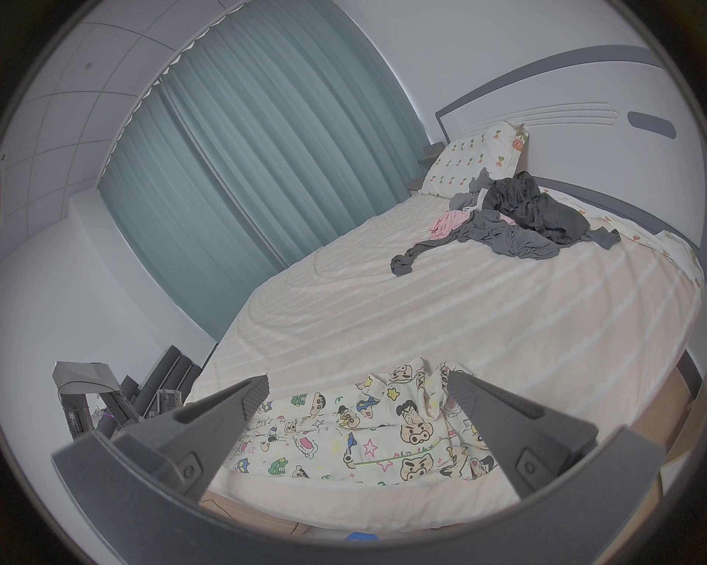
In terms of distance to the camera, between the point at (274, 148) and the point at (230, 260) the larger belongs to the point at (230, 260).
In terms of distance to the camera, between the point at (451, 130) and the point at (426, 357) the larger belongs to the point at (451, 130).
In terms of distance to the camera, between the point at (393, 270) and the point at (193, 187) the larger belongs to the point at (193, 187).
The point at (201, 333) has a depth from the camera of 2.1 meters.
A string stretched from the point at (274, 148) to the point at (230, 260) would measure 1.1 meters.
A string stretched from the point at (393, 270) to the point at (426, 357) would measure 0.3 meters.
